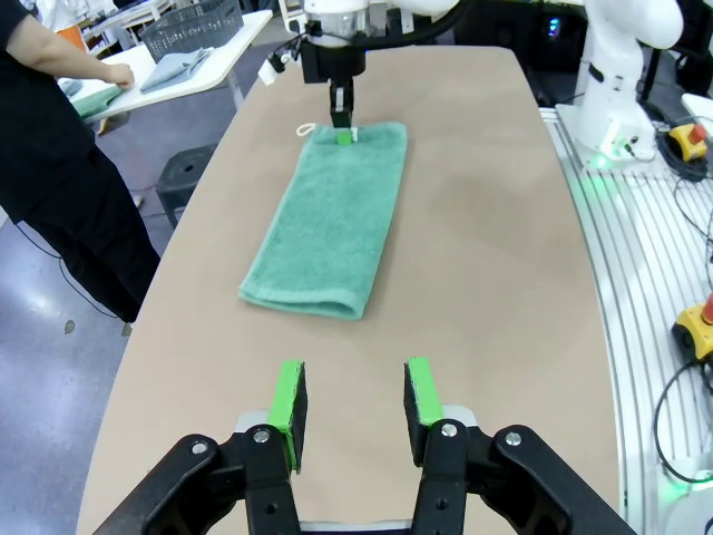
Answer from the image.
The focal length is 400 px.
Input: Is the point at (x=611, y=165) nearer to the point the photo was taken from than the point at (x=45, y=404)?
Output: Yep
Input: Work out whether the spot near (x=240, y=38) or the grey-blue towel near (x=178, y=68) is the more distant one.
Output: The spot near (x=240, y=38)
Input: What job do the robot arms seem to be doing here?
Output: Folding a towel
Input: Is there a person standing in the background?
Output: Yes, at the upper left
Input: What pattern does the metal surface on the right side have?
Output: Long parallel grooves
